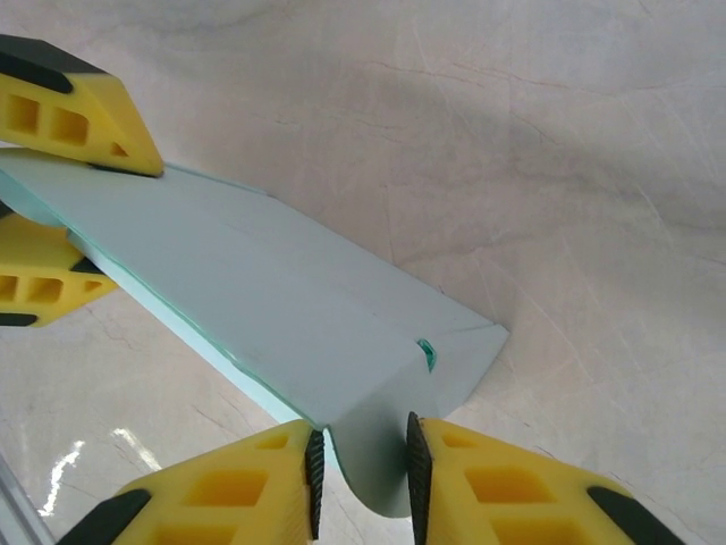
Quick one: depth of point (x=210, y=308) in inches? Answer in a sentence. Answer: Its depth is about 3.8 in.
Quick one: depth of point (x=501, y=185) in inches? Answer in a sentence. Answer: Its depth is about 8.0 in.
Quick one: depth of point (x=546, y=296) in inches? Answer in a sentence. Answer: Its depth is about 7.5 in.
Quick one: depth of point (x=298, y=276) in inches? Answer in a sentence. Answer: Its depth is about 4.8 in.
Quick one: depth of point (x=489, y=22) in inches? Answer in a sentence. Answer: Its depth is about 8.3 in.
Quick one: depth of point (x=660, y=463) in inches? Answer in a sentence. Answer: Its depth is about 6.6 in.
